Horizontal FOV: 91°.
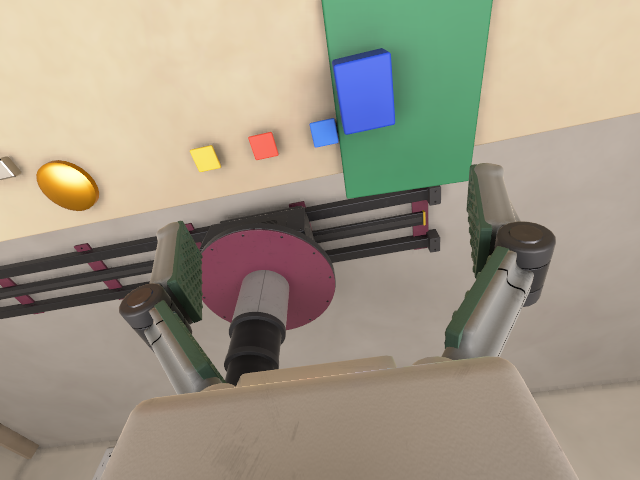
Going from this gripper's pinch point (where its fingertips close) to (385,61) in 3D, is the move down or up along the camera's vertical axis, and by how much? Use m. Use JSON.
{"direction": "up", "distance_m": 0.110}

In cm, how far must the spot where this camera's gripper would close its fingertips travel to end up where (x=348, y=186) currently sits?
15.6

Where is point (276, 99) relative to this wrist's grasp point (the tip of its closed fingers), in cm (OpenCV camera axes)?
(-3.9, -10.6, 10.8)

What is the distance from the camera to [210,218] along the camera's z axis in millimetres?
1205

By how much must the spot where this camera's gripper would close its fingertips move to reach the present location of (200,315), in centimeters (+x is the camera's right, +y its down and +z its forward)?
(-5.2, 4.5, -2.5)

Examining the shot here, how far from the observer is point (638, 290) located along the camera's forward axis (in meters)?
1.467

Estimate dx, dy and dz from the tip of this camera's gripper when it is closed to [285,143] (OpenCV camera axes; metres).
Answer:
(-0.034, -0.076, 0.131)

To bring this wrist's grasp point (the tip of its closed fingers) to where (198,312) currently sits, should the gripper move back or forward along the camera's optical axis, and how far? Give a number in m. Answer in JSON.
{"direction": "back", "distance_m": 0.026}

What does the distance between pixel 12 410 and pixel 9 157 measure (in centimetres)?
273.7

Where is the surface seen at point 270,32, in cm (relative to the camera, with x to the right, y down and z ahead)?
(-3.7, -15.7, 23.8)

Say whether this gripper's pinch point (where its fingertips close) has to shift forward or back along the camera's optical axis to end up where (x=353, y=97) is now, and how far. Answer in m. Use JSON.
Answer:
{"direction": "forward", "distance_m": 0.073}

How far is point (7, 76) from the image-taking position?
253 millimetres

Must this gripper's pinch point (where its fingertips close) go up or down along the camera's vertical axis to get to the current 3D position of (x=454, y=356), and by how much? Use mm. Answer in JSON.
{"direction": "down", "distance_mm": 42}

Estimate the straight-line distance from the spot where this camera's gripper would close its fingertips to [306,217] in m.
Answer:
0.920

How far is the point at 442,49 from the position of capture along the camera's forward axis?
0.239 metres

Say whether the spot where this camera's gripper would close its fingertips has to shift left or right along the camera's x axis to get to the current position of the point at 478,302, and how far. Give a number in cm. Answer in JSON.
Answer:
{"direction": "right", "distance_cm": 4.0}

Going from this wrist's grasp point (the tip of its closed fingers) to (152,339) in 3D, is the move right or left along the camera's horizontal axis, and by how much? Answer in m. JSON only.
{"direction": "left", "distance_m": 0.058}

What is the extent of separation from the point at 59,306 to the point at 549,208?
210.5 centimetres

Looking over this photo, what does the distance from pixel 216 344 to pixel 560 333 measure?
5.937ft

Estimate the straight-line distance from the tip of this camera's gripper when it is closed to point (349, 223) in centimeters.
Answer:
107.5
